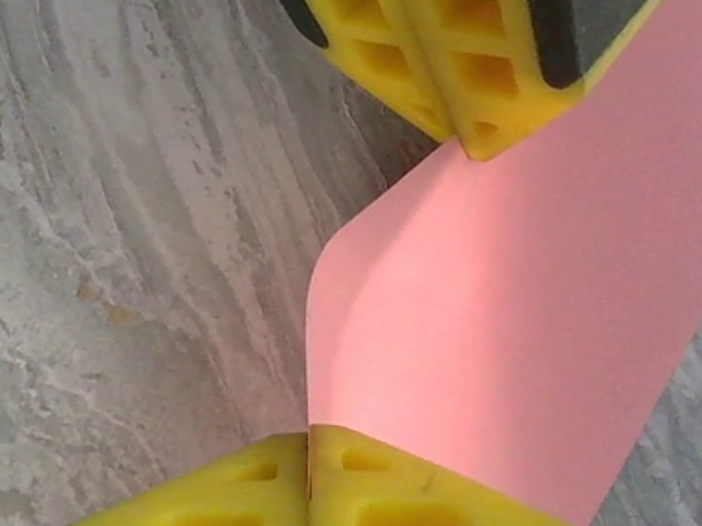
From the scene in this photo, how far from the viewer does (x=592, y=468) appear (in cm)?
17.3

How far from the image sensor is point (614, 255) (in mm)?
180

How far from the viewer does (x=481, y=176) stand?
148 millimetres

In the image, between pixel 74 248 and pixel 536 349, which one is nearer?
pixel 74 248

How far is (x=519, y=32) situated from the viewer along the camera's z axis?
95 mm

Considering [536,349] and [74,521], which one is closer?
[74,521]

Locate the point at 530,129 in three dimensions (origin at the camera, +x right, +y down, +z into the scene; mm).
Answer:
(28, -21, 114)

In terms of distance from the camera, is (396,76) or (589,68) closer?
(589,68)

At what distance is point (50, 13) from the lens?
0.140m

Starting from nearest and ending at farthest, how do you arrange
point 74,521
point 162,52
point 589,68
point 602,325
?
point 589,68
point 74,521
point 162,52
point 602,325

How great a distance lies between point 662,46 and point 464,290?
103 millimetres

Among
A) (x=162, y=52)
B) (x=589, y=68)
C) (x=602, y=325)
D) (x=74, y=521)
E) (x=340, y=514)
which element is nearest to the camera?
(x=340, y=514)

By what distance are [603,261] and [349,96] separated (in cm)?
7.3

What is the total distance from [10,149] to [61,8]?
0.112 ft

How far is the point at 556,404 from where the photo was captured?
0.545ft

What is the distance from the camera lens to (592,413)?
6.85 inches

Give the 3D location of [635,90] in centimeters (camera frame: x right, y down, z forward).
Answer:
(7.3, -4.5, 18.7)

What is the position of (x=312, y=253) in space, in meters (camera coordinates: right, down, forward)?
(-0.008, -0.002, 0.155)

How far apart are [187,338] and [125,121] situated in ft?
0.150

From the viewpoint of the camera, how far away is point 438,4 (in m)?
0.099

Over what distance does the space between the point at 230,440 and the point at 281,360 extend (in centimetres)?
1.9

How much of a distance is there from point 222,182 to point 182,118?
0.016 m

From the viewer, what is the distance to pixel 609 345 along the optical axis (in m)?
0.178
